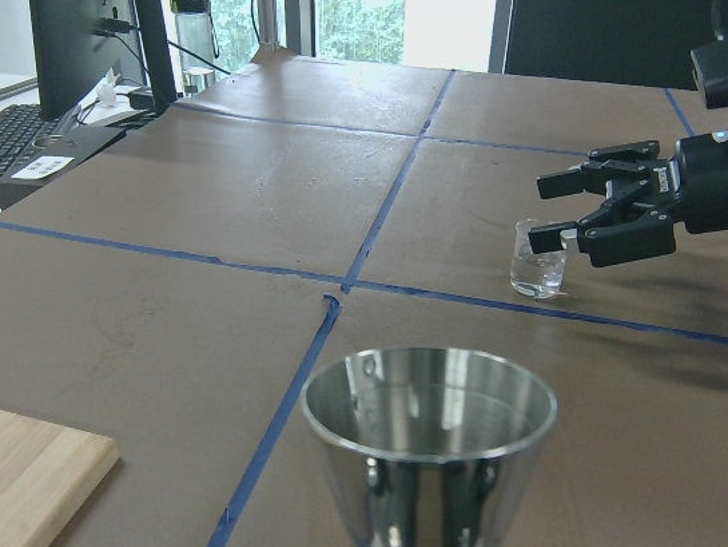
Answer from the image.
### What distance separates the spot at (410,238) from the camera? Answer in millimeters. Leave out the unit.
651

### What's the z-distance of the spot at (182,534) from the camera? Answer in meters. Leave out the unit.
0.355

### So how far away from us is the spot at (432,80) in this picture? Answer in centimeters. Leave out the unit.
116.1

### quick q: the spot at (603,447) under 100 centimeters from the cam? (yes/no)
Yes.

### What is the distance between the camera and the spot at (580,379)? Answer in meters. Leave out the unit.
0.471

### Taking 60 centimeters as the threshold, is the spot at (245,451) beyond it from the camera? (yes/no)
No.

